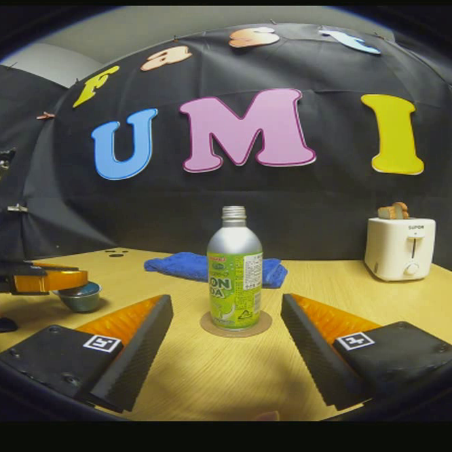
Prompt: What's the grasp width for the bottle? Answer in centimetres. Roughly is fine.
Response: Around 6 cm.

